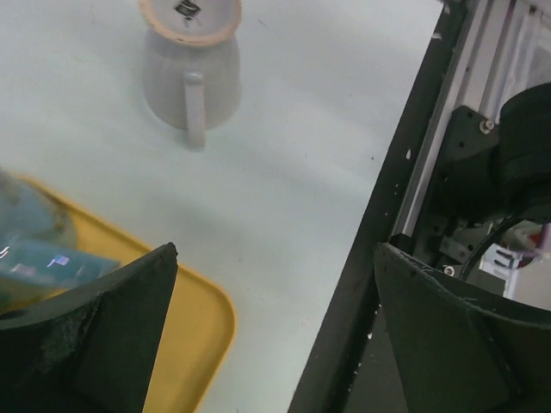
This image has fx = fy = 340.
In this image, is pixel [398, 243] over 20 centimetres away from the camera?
yes
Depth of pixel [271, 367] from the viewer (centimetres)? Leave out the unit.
26.4
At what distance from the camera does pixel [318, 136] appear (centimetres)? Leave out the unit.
32.2
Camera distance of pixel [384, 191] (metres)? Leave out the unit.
0.335
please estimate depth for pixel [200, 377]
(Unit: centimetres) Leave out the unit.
24.8
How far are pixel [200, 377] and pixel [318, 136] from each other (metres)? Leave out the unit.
0.229
